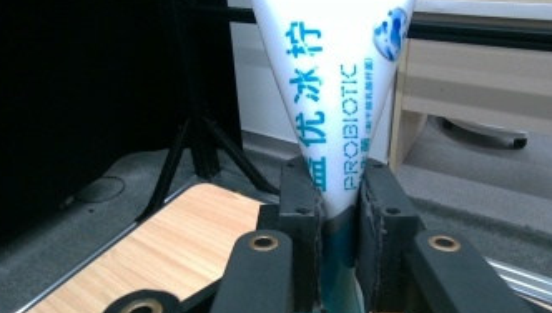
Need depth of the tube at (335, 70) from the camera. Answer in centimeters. approximately 7.7 cm
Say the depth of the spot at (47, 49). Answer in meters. approximately 1.209 m
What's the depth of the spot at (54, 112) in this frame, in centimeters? approximately 129.7 cm
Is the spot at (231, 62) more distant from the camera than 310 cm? no
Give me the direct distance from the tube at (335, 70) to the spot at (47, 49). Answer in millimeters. approximately 1393 mm
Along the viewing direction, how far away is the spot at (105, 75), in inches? approximately 55.2 in
